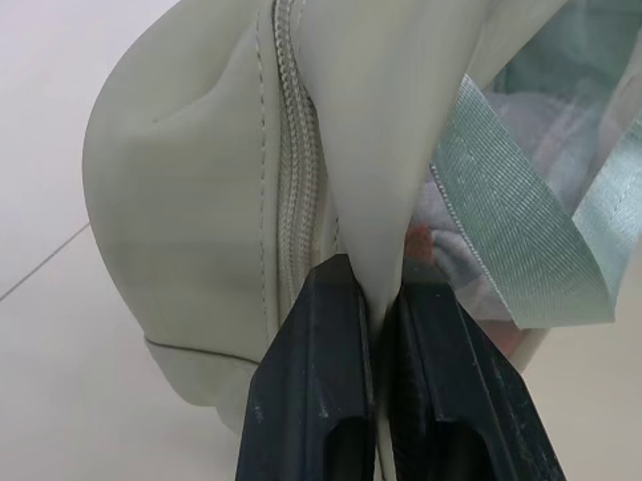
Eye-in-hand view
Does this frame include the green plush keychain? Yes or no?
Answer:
No.
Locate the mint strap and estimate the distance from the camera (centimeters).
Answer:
(558,246), 10.9 cm
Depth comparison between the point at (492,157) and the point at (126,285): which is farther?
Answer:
Farther: the point at (126,285)
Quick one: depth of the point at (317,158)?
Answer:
That's 9.7 cm.
